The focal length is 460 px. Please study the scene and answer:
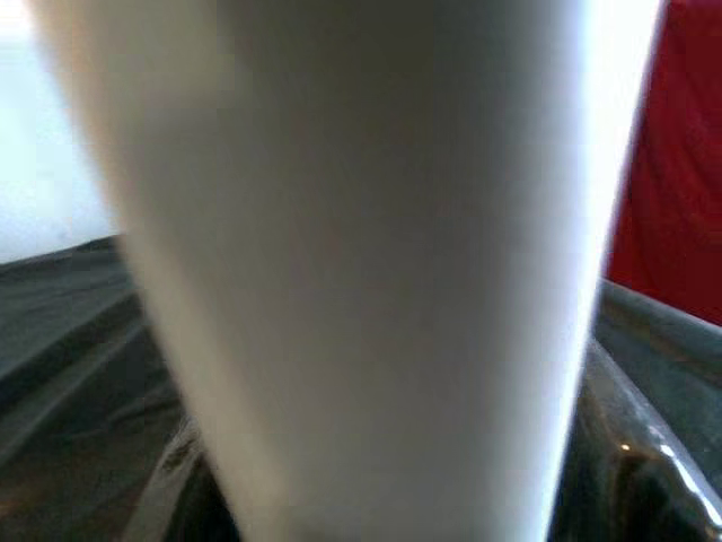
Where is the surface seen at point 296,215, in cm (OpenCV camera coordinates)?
(-0.8, -0.6, 5.8)

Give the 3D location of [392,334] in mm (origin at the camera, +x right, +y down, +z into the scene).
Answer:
(4, 9, 60)

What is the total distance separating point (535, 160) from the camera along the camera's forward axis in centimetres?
7.2

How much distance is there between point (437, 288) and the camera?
0.198 feet

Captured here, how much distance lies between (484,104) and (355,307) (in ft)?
0.10

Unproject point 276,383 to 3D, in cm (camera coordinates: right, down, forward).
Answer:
(-1.2, 1.6, 6.4)

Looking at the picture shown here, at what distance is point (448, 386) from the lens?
0.06 metres

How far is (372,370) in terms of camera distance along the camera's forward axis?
61mm

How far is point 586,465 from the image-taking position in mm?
62

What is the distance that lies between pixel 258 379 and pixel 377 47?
4.6 centimetres

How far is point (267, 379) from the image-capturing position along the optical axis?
2.53 inches

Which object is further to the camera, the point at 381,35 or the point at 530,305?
the point at 530,305

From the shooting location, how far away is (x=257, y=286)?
62 mm

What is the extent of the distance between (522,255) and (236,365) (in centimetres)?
4.6

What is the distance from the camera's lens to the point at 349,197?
56 millimetres

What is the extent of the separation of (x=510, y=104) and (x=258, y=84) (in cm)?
3.3

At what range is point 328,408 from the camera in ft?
0.20

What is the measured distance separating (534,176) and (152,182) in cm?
6.2

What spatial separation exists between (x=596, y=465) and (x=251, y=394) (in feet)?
0.16
